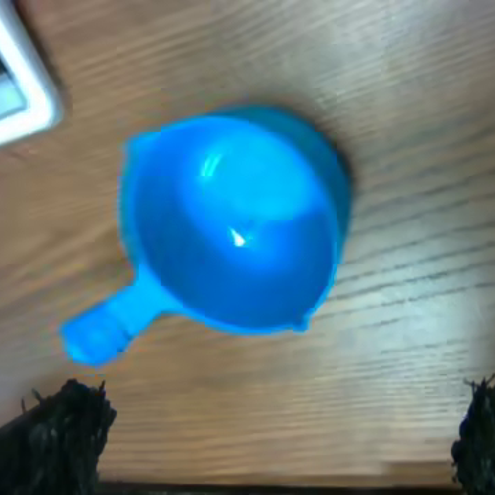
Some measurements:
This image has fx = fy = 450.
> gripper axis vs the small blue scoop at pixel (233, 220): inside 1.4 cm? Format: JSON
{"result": false}
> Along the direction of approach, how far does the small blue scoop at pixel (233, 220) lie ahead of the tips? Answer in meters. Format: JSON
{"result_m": 0.12}
